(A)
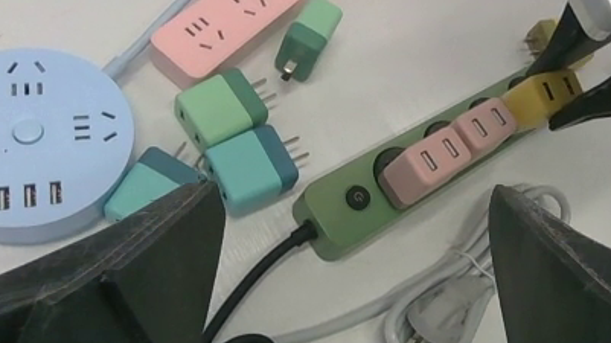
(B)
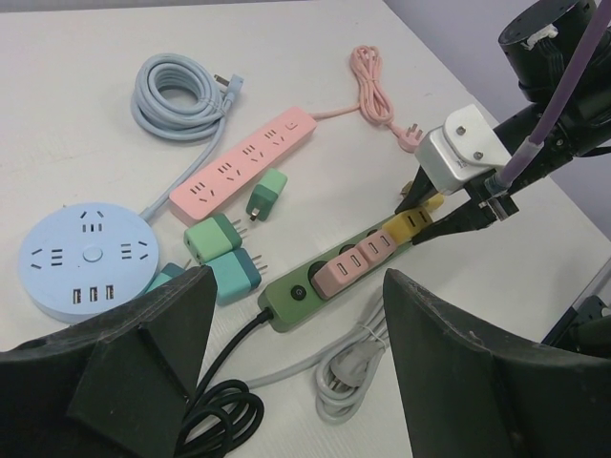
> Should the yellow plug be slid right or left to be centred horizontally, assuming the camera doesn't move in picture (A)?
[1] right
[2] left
[2]
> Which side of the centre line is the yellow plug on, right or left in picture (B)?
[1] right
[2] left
[1]
